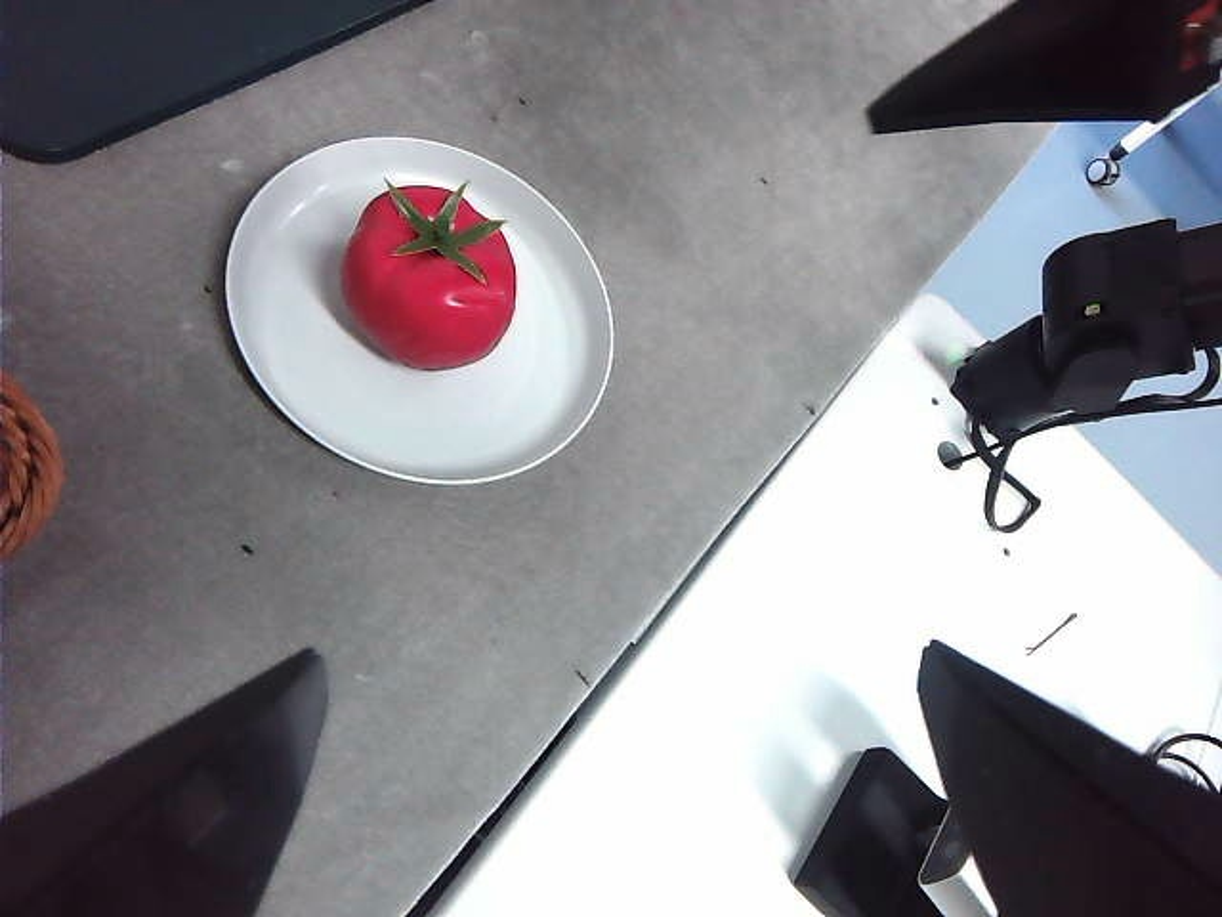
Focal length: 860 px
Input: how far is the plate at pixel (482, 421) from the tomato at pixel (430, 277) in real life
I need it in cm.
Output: Around 8 centimeters, point to point.
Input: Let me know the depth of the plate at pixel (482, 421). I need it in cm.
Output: I'd say 43 centimeters.
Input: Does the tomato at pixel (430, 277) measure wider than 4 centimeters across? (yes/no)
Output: yes
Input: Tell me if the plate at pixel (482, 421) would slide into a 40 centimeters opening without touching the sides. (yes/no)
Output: yes
